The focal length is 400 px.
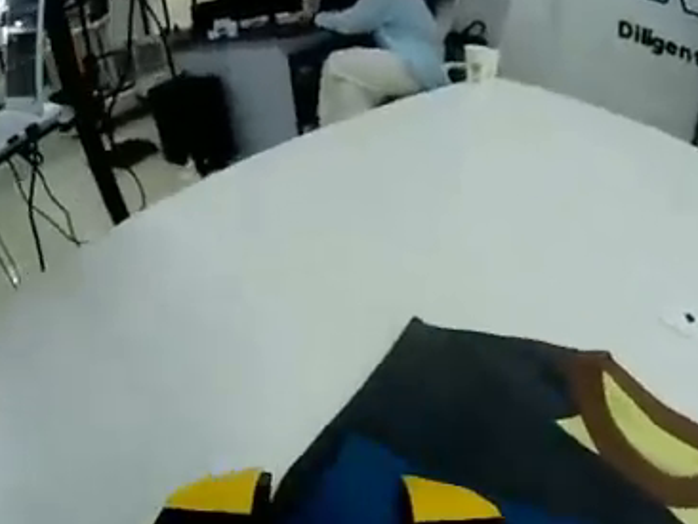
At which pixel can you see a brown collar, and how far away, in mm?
[656, 441], 160 mm

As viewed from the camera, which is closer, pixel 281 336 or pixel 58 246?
pixel 281 336

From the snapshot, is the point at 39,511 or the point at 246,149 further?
the point at 246,149

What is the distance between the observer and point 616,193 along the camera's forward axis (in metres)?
0.382

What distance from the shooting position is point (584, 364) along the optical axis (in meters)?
0.206

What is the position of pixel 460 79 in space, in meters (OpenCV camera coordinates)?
(0.494, -0.807, 1.599)

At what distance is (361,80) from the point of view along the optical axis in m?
1.677

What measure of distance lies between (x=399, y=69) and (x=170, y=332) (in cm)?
166.8

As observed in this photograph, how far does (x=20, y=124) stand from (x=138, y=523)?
0.432 meters

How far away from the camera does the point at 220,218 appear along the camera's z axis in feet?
1.185

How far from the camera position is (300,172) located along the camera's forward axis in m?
0.425

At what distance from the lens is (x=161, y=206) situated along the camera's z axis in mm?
392

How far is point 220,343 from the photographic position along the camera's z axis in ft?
0.788

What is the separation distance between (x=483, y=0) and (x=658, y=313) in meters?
1.983

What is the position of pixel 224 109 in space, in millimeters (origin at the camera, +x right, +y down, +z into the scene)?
(-717, -908, 2172)

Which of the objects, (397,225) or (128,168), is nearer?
(397,225)

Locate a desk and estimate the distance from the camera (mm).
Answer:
[260, 86], 1905 mm

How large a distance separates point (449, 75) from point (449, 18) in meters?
0.688

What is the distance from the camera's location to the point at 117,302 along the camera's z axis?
27.6cm
